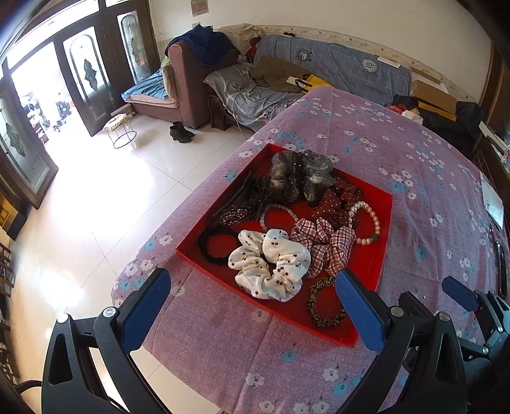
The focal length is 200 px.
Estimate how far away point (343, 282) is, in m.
0.099
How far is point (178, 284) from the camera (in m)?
0.227
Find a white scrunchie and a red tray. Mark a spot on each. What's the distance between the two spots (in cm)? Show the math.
White scrunchie: at (291, 256), depth ≈ 20.1 cm
Red tray: at (365, 260), depth ≈ 23.6 cm
Offset across the image ≈ 11.9 cm
Depth offset = 23.6 - 20.1 = 3.5 cm
Straight-line distance = sqrt(offset across the image^2 + depth offset^2) = sqrt(11.9^2 + 3.5^2) = 12.4 cm
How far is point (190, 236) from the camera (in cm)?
23.8
